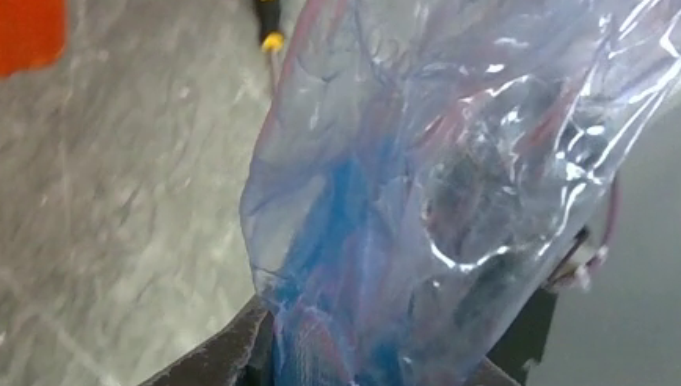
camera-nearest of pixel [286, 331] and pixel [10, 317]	pixel [286, 331]
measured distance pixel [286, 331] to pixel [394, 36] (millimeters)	45
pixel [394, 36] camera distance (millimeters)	90
